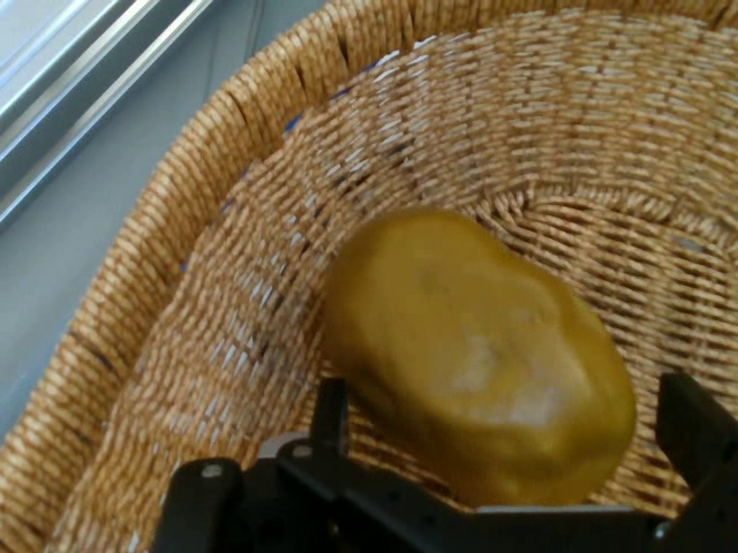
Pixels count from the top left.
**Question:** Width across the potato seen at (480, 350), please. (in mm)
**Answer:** approx. 60 mm

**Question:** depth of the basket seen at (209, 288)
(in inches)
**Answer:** approx. 7.7 in

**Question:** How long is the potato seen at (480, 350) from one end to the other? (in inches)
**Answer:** approx. 3.6 in

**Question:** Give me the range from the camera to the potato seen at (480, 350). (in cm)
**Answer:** approx. 17.2 cm

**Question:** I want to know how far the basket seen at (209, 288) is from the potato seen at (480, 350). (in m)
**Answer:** approx. 0.077 m

